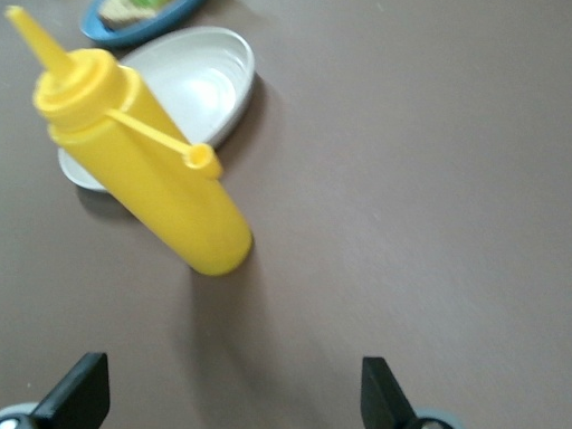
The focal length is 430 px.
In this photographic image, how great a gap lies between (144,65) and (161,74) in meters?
0.028

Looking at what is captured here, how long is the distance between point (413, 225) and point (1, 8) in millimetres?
893

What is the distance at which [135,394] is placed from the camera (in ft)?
0.822

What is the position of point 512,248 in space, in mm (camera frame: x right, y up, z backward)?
(115, -17, -224)

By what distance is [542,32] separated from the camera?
0.294m

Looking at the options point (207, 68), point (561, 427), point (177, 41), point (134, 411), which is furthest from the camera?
point (177, 41)

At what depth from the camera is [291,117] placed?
33.4cm

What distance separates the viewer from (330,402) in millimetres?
212

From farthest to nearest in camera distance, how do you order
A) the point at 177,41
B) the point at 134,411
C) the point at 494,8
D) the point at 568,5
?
the point at 177,41 → the point at 494,8 → the point at 568,5 → the point at 134,411

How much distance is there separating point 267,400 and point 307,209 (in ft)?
0.386

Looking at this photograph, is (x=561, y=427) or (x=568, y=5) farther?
(x=568, y=5)

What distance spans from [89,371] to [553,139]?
260 millimetres

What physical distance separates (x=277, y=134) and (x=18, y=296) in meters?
0.241

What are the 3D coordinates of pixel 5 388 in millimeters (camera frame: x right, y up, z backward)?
(-192, -119, -286)

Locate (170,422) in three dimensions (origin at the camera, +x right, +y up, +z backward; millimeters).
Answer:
(-63, -114, -234)

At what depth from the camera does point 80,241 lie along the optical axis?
0.342 m

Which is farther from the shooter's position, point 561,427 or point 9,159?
point 9,159

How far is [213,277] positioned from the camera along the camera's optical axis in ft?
0.910

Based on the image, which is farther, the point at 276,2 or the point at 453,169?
the point at 276,2

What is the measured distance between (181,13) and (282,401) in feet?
1.431

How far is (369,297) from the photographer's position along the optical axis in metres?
0.235

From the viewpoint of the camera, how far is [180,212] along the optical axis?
22.3 centimetres

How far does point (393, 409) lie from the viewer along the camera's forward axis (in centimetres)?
11.6
